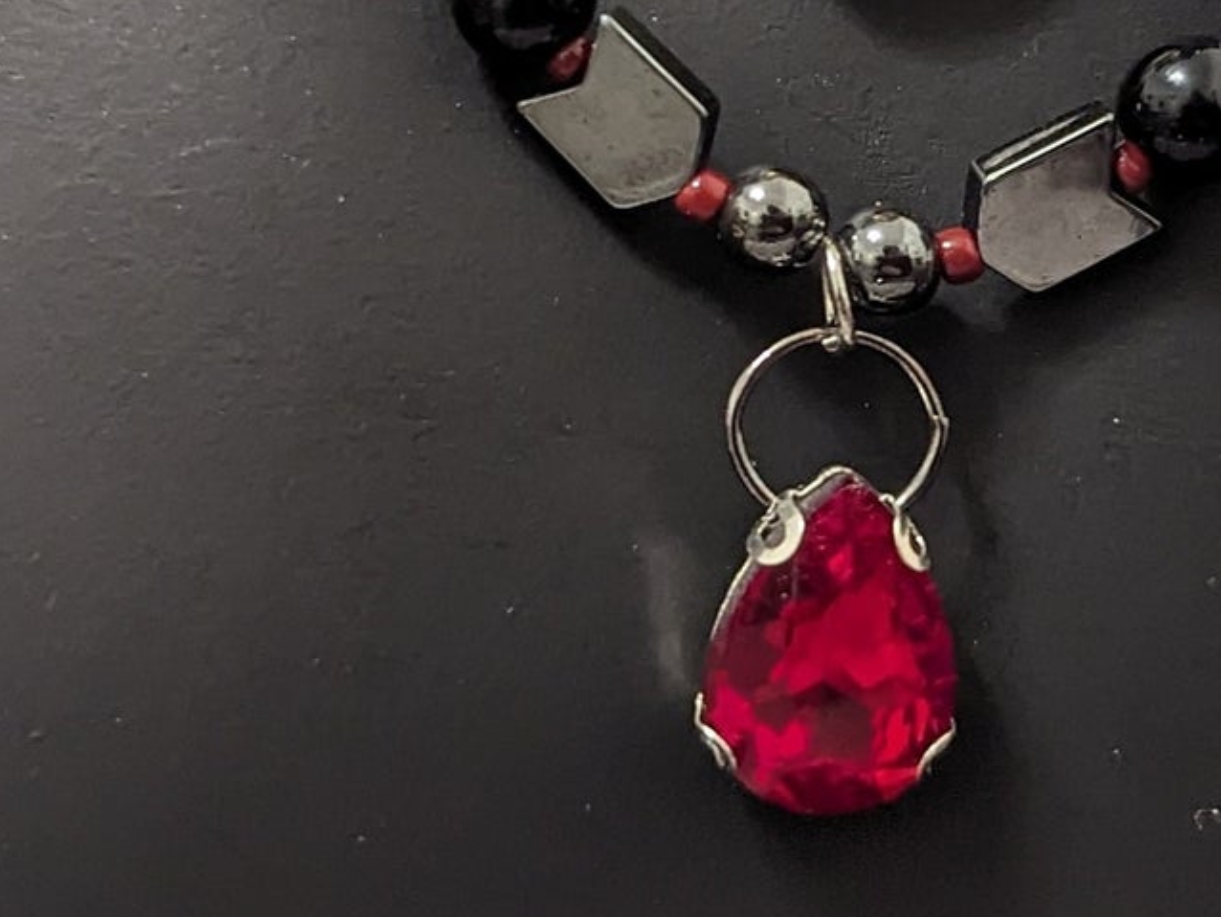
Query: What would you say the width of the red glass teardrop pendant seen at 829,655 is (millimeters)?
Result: 13 millimeters
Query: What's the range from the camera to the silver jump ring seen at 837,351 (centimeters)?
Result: 23.7 centimeters
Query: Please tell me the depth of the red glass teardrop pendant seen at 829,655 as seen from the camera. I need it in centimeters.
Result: 22.7 centimeters
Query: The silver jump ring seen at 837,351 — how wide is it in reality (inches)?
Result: 0.5 inches
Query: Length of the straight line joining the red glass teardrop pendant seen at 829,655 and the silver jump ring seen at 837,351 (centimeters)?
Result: 1.8 centimeters
